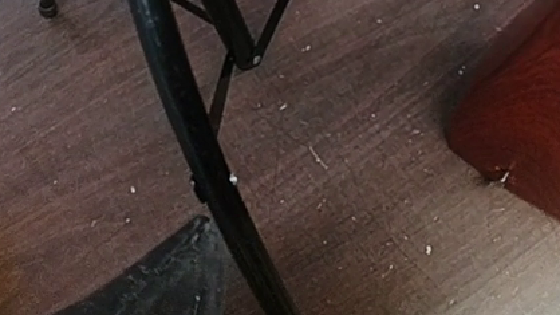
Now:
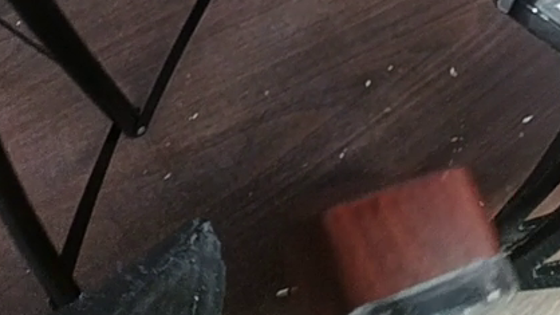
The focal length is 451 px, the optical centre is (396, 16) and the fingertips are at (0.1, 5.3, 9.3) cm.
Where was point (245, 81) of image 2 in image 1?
[356, 12]
